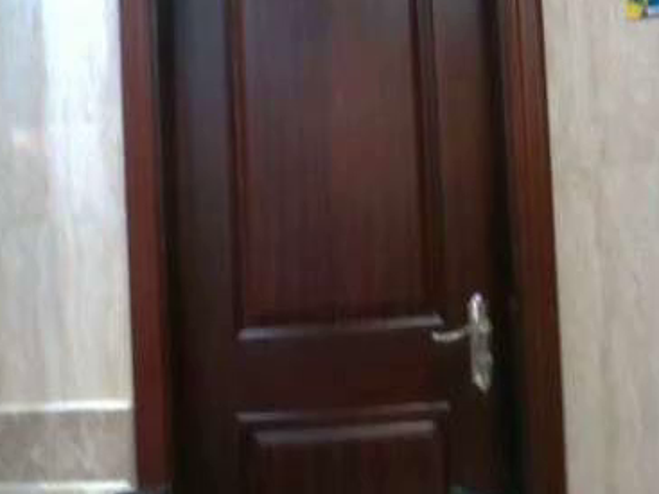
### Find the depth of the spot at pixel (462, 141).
1.30 m or so.

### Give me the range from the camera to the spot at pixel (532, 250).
I'd say 1.16 m.

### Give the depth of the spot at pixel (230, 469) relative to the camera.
Somewhere near 1.24 m.

